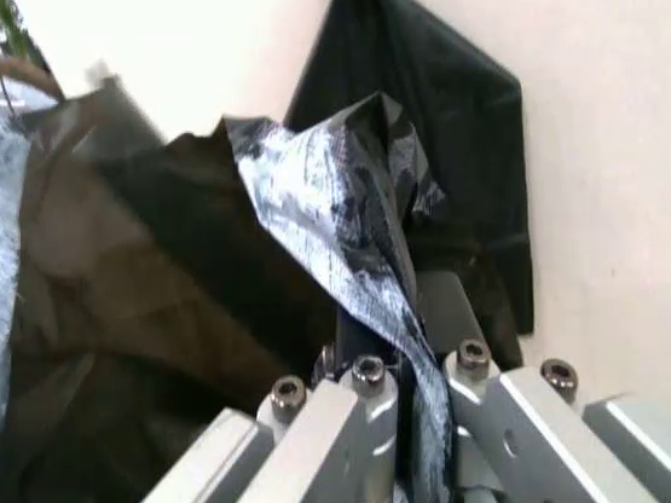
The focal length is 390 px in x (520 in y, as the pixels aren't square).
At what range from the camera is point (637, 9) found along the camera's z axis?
34.9cm

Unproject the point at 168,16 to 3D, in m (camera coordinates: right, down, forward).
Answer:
(-0.223, -0.236, 0.532)

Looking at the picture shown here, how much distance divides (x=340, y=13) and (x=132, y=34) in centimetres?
33.9

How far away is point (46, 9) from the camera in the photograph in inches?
23.36

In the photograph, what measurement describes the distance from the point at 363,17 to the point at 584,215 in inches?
11.95

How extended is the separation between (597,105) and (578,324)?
0.226 m

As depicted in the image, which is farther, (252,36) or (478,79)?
(252,36)

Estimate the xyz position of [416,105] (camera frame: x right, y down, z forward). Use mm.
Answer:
(84, -113, 407)

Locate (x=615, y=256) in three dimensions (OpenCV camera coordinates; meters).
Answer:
(0.333, 0.005, 0.453)

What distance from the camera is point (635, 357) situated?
0.501m

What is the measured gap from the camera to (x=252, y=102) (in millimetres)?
546

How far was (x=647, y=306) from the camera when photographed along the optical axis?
464 millimetres

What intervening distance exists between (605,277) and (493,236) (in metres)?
0.160

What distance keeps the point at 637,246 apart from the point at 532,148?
0.152 m

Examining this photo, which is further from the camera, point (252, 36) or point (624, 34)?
point (252, 36)

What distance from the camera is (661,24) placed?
13.68 inches

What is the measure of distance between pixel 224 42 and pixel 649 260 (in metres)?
0.559

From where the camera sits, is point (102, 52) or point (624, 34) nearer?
point (624, 34)

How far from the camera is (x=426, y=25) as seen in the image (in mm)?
382

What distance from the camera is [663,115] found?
1.232ft

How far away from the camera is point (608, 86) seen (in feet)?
1.257
